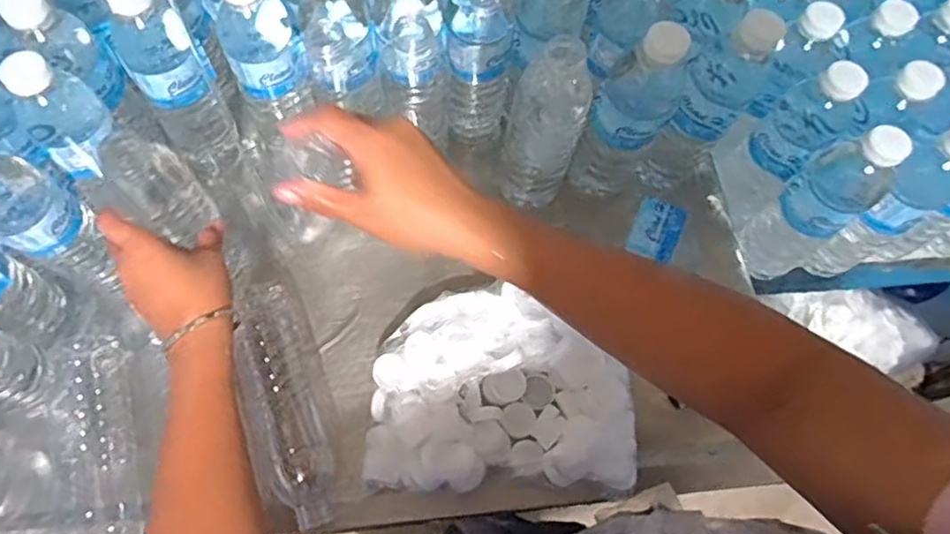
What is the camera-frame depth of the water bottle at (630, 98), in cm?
54.6
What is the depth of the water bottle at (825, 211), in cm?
56.1
